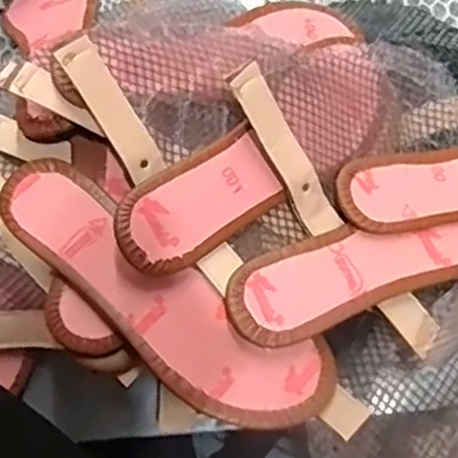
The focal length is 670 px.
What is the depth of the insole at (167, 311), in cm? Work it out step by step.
Endpoints: (0, 197), (318, 415)
True span ≈ 23.1 cm
Apparent span = sqrt((318 - 0)^2 + (415 - 197)^2) = 386 px
Distance from the camera = focal length * true span / apparent span = 670 * 23.1 / 386 = 40.1 cm
